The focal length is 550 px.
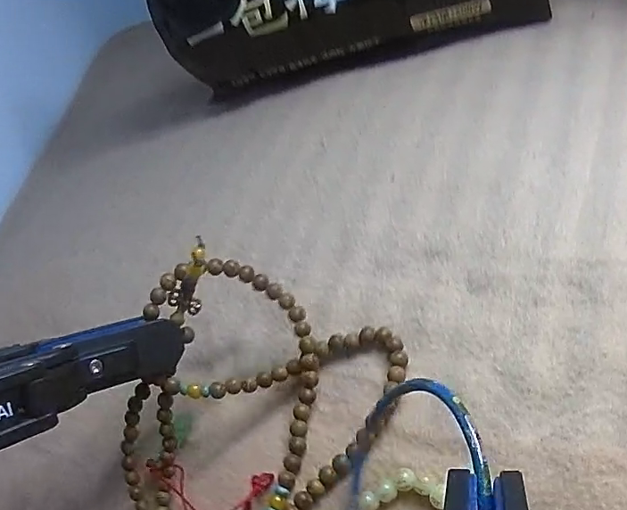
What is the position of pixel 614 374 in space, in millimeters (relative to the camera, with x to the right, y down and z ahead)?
(97, 38, 155)

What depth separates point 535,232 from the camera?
0.665 ft

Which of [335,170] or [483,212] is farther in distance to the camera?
[335,170]

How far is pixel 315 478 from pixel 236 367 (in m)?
0.07

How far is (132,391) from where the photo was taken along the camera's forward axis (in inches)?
10.62

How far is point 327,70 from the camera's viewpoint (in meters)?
0.35

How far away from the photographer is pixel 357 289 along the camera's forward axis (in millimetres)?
230

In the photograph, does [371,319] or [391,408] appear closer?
[391,408]

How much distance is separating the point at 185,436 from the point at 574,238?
0.19 m

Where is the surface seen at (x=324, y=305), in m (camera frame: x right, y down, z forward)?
(0.005, 0.021, 0.234)

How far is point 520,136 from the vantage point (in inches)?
9.30

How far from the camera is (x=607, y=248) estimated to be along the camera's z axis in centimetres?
18.3

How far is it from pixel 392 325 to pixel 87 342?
0.12 meters

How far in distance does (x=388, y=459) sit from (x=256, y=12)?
268mm

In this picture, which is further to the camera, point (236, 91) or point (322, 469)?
point (236, 91)

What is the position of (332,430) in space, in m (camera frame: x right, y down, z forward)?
(0.006, 0.065, 0.199)

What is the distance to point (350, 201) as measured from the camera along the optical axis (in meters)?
0.26

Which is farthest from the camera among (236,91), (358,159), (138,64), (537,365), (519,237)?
(138,64)

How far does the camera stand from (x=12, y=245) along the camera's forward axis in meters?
0.47

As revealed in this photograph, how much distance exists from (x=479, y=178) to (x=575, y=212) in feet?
0.16

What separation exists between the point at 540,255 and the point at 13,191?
21.89 inches

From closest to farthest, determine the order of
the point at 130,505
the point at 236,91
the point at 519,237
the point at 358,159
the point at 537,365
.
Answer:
the point at 537,365 → the point at 519,237 → the point at 130,505 → the point at 358,159 → the point at 236,91

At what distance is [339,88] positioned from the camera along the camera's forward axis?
0.33 m
